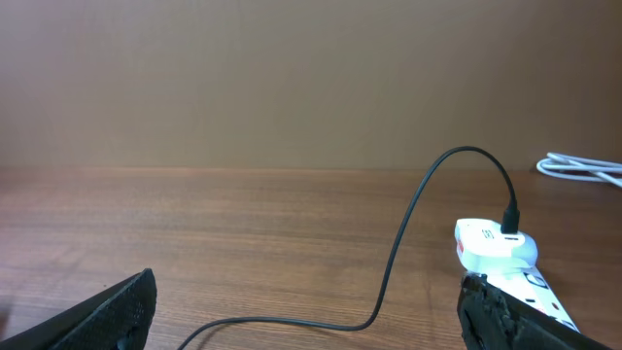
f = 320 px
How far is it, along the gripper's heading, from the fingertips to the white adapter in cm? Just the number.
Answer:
17.5
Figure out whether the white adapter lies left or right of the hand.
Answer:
right
